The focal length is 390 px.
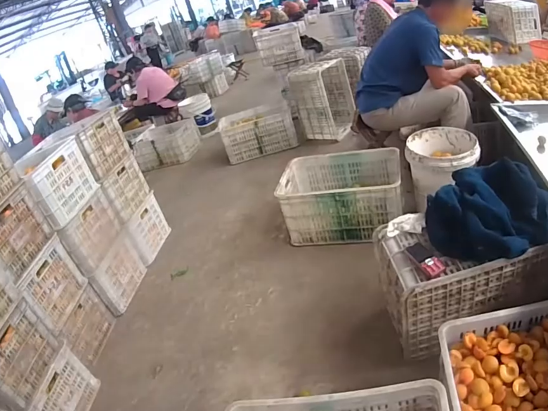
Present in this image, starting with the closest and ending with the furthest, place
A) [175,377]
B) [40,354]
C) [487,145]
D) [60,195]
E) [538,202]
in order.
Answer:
[538,202] → [40,354] → [175,377] → [60,195] → [487,145]

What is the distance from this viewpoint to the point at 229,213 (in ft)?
6.95

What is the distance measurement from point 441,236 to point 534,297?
1.310 ft

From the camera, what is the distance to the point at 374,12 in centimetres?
260.5

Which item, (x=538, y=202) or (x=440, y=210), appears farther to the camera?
(x=440, y=210)

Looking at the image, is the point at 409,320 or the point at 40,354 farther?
the point at 40,354

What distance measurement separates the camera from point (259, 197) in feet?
6.96

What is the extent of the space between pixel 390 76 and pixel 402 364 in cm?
128.9

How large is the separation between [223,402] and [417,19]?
176.7 cm

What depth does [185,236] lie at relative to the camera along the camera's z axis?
6.858 ft

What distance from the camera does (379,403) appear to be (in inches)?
31.05

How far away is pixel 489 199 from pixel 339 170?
37.63 inches

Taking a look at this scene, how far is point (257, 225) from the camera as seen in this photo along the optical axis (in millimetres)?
1942

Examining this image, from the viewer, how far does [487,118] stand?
187.4 centimetres

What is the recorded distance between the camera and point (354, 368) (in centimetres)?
111.3

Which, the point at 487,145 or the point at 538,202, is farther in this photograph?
the point at 487,145

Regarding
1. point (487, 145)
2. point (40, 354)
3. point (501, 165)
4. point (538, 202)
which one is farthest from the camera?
point (487, 145)

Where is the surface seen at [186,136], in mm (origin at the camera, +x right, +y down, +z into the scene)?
(-685, -557, 3008)

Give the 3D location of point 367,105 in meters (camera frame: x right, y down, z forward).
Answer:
(0.434, -0.479, 1.757)

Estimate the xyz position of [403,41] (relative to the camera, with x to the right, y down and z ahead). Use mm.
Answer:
(589, -775, 1618)

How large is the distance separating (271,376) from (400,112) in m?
1.28

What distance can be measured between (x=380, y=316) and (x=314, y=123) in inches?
62.82

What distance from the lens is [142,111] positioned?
344.3 centimetres
